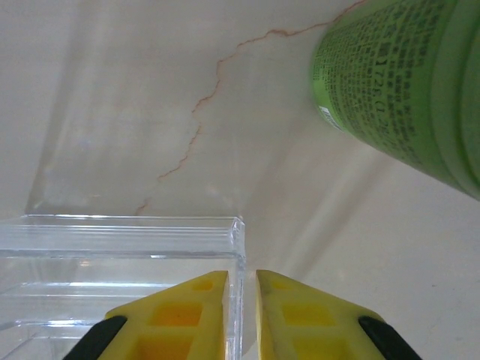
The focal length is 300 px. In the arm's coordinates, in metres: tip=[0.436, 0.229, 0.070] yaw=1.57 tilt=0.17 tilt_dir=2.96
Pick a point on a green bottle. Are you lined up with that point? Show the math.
Green bottle: pixel (405, 82)
Where the gripper would land: (239, 220)
Offset right in the picture ≈ 0.029 m
Offset up in the picture ≈ 0.060 m
Picture right, in the arm's axes = (cos(yaw), sin(yaw)) = (cos(1.57), sin(1.57)) = (0.001, 1.000)
Picture up, in the arm's axes = (-sin(yaw), cos(yaw)) = (-1.000, 0.001)
Move = offset right * picture right + offset up * picture up = 0.029 * (0.001, 1.000) + 0.060 * (-1.000, 0.001) = (-0.060, 0.029) m
Target = tip + move = (0.436, 0.229) + (-0.060, 0.029) = (0.376, 0.258) m
Length of the move = sqrt((-0.060)^2 + 0.029^2) = 0.067 m
Lined up (within 0.02 m)? 0.067 >= 0.02, so no
